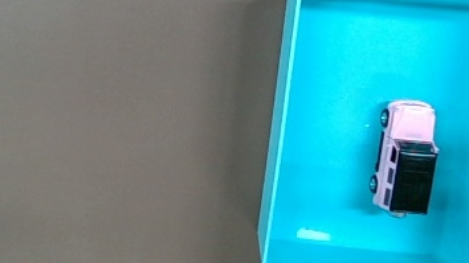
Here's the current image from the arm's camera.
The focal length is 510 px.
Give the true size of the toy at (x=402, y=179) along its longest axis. 126 mm.
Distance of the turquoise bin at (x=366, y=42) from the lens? 567 mm.
